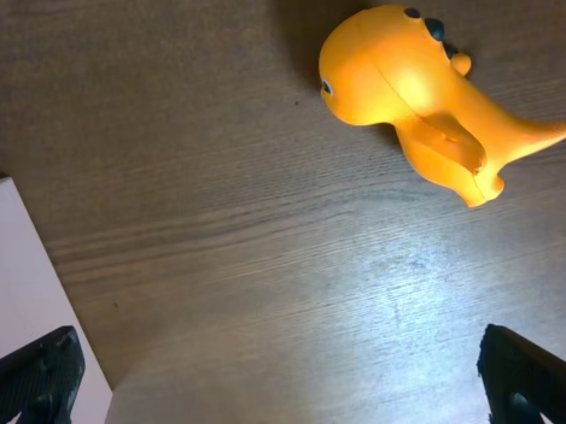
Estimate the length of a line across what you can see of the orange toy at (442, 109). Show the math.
True size ≈ 12.6 cm
Edge pixels: (335, 29), (510, 161)
Apparent size = sqrt((510 - 335)^2 + (161 - 29)^2) = 219 px
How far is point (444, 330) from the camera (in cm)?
34.3
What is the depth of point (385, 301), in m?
0.32
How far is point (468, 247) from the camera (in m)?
0.32
